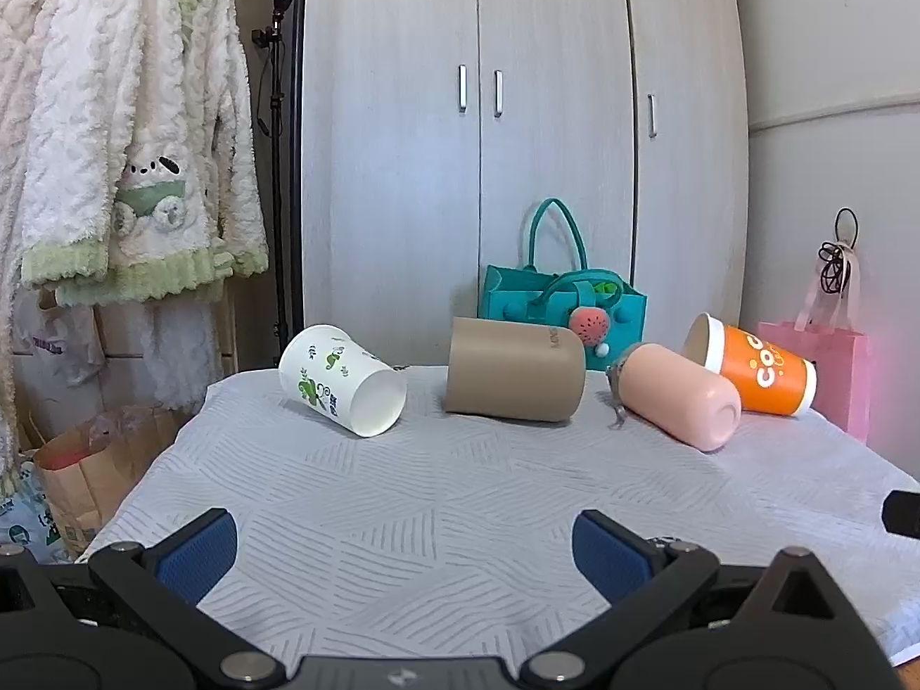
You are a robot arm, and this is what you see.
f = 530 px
Say the depth of the white leaf-print paper cup at 328,371. Tell me briefly. -> Approximately 0.37 m.
Report the longest visible dimension of the tan cup at 519,371. Tell me briefly. -> It comes to about 0.10 m.
will need to grip the tan cup at 519,371, how wide is it
Tell me briefly. -> Somewhere near 0.07 m.
Tell me how long the white leaf-print paper cup at 328,371 is, end to end. Tell me briefly. -> That's around 0.10 m.
